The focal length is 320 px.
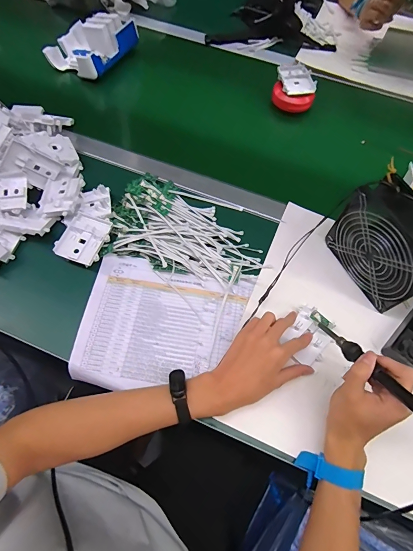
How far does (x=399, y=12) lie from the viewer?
685 mm

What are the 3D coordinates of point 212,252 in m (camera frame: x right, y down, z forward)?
(0.010, -0.037, 0.508)

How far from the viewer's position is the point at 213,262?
0.499 meters

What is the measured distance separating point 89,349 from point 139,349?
6.9 centimetres

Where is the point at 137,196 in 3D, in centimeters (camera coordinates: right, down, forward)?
(-12.1, -14.0, 56.0)

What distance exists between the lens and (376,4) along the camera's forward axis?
0.675 m

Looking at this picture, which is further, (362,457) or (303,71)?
(303,71)

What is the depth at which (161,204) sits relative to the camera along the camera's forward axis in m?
0.539

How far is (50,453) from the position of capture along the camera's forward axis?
339 millimetres

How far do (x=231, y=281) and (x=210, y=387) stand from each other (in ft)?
0.546

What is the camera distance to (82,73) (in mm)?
667

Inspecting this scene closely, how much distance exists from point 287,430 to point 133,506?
0.262 m

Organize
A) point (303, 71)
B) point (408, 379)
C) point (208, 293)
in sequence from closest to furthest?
point (408, 379), point (208, 293), point (303, 71)

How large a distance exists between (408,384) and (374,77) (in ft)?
2.306

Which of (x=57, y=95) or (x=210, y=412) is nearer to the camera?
(x=210, y=412)

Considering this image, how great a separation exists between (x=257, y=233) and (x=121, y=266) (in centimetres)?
23.3

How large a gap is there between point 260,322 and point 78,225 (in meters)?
0.327

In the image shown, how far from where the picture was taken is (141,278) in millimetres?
503

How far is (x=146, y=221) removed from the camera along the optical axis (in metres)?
0.511

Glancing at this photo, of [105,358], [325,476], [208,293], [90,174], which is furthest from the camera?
[90,174]

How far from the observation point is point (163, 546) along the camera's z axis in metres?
0.448

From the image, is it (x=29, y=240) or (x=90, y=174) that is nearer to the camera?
(x=29, y=240)

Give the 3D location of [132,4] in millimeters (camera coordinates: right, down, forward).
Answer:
(-186, -683, 797)
